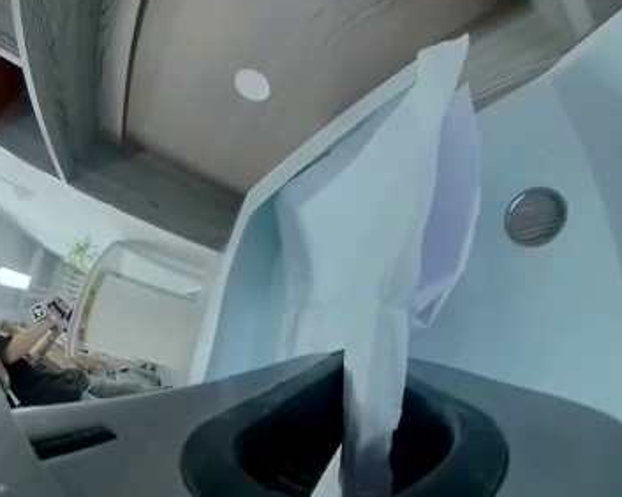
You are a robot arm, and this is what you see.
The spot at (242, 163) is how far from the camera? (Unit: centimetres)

The depth is 46.2 cm.

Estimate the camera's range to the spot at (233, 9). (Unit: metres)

About 0.211 m.

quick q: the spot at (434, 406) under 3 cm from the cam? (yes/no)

No.

